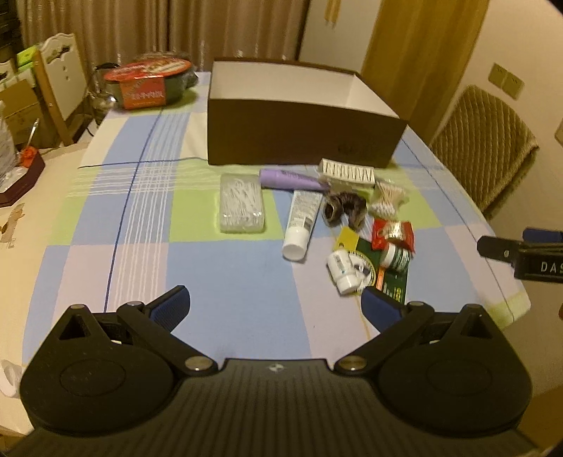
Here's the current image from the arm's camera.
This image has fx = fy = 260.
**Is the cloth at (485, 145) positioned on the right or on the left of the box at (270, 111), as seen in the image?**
Right.

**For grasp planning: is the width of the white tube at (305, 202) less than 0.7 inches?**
No.

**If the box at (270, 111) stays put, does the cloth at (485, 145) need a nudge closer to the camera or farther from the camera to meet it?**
Closer.

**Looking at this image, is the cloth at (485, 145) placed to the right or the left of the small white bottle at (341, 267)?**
Right.

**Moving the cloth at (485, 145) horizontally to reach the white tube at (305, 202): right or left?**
Left.

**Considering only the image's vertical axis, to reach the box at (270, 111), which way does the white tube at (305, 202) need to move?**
Up.

